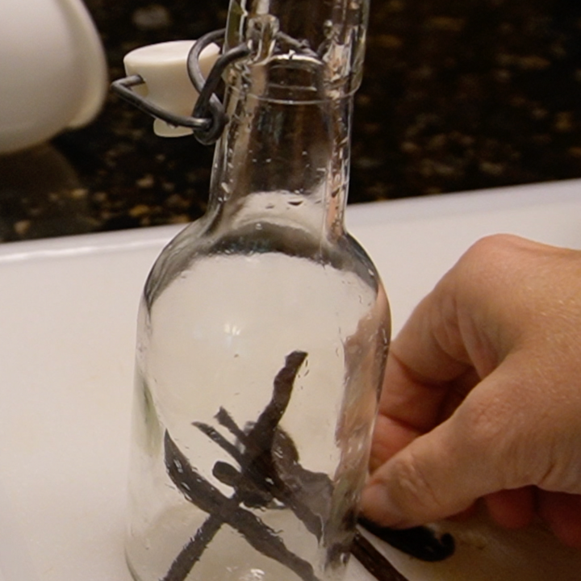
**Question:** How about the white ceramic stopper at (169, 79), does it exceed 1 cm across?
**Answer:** yes

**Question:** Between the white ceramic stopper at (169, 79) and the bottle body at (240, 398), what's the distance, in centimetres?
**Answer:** 8.9 cm

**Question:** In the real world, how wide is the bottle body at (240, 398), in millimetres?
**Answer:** 64 mm

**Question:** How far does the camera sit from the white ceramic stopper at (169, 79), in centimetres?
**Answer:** 33.5 cm

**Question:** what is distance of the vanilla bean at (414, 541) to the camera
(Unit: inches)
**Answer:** 15.9 in

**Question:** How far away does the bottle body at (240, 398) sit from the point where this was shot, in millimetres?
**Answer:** 367 mm

